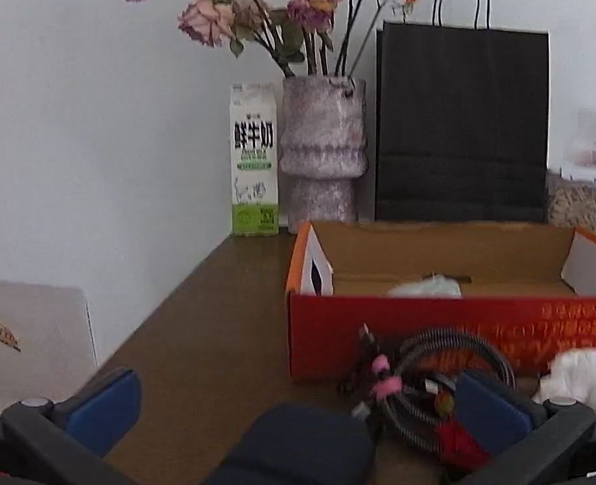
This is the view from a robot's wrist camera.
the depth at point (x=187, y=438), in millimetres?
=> 285 millimetres.
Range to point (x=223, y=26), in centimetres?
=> 57.5 centimetres.
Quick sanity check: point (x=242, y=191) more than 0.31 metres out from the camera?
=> Yes.
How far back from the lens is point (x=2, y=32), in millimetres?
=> 824 millimetres.
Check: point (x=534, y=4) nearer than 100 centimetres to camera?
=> Yes.
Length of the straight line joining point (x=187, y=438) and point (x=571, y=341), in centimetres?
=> 28.0 centimetres.
